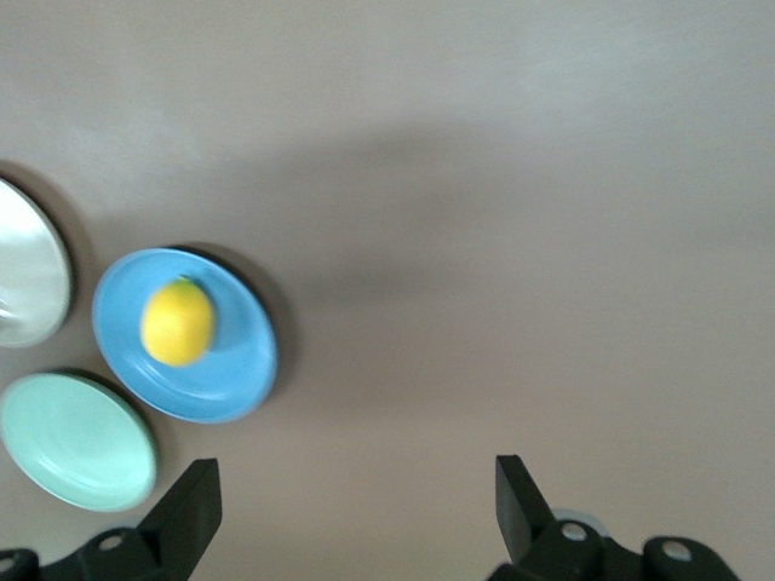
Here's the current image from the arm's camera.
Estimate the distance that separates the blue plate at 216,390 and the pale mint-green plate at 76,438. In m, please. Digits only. 0.219
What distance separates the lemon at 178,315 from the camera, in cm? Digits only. 43.8
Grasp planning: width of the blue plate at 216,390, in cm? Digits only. 20.6
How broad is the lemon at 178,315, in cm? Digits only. 7.6
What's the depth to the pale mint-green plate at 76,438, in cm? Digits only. 57.9
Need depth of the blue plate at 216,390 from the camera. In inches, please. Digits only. 20.4
